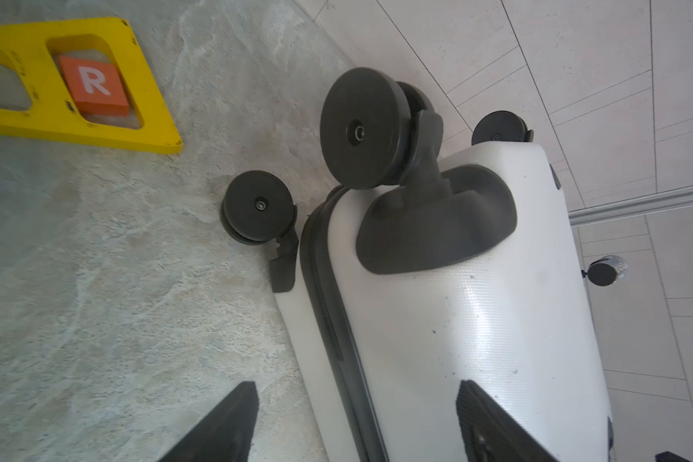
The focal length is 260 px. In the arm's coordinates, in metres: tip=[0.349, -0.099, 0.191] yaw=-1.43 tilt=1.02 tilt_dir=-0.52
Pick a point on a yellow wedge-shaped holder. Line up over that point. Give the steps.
Yellow wedge-shaped holder: pixel (60, 121)
Where the gripper would land: (212, 346)
Offset right in the picture ≈ -0.113 m
Offset up in the picture ≈ 0.138 m
Picture right, in the arm's axes = (cos(yaw), sin(yaw)) = (cos(-1.43), sin(-1.43)) = (0.140, -0.990)
Picture up, in the arm's axes = (-sin(yaw), cos(yaw)) = (0.990, 0.140)
Move = offset right · picture right + offset up · picture up = -0.113 · (0.140, -0.990) + 0.138 · (0.990, 0.140) = (0.121, 0.131) m
Goal = tip + move = (0.349, -0.099) + (0.121, 0.131) = (0.470, 0.032) m
Length of the move = √(0.121² + 0.131²) = 0.178 m
Lined up already (within 0.02 m)? 0.178 ≥ 0.02, so no
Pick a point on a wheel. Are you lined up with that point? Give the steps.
Wheel: pixel (258, 210)
Where the gripper would land: (212, 346)
Offset right in the picture ≈ 0.010 m
Offset up in the picture ≈ 0.105 m
Picture right, in the arm's axes = (cos(yaw), sin(yaw)) = (cos(-1.43), sin(-1.43)) = (0.140, -0.990)
Picture up, in the arm's axes = (-sin(yaw), cos(yaw)) = (0.990, 0.140)
Move = offset right · picture right + offset up · picture up = 0.010 · (0.140, -0.990) + 0.105 · (0.990, 0.140) = (0.105, 0.005) m
Goal = tip + move = (0.349, -0.099) + (0.105, 0.005) = (0.454, -0.094) m
Length of the move = √(0.105² + 0.005²) = 0.105 m
Lined up (within 0.02 m)? 0.105 ≥ 0.02, so no
